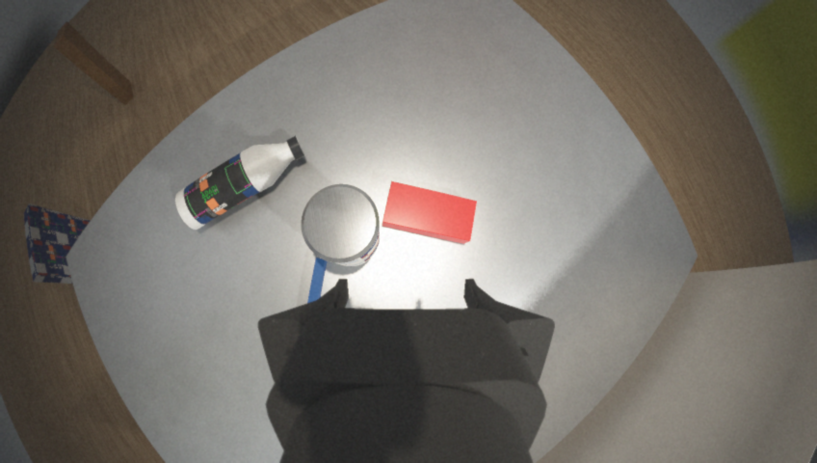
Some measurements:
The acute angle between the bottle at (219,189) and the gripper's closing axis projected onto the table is 28°.
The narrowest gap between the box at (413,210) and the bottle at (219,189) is 11.6 centimeters.
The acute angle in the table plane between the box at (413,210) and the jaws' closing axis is 12°.
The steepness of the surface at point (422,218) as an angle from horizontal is 0°.
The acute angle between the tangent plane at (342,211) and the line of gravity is 90°.
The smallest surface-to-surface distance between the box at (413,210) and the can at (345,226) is 0.5 centimeters.
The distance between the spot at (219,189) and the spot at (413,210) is 24.2 centimeters.
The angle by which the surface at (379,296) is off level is 0°.
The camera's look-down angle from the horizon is 80°.
